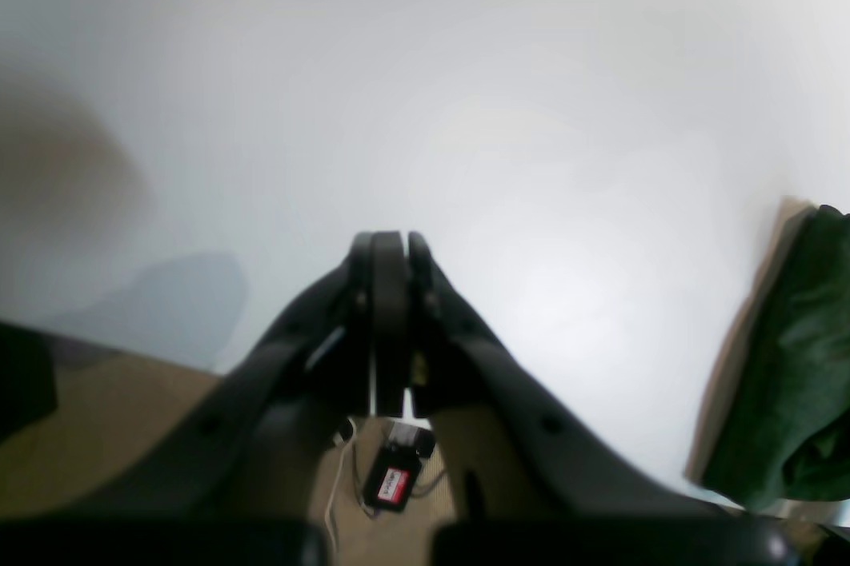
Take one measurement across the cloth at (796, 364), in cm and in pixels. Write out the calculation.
Actual size ~ 16.8 cm
Edges: (796, 237), (796, 499)
Size in the image = 499 - 237 = 262 px
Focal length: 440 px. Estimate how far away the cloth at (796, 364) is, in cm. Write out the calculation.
Distance = focal length * actual size / size in the image = 440 * 16.8 / 262 = 28.2 cm
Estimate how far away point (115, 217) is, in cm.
18.3
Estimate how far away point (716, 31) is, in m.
0.232
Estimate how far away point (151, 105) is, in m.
0.180
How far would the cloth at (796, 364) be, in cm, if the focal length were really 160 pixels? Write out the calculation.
Distance = focal length * actual size / size in the image = 160 * 16.8 / 262 = 10.3 cm
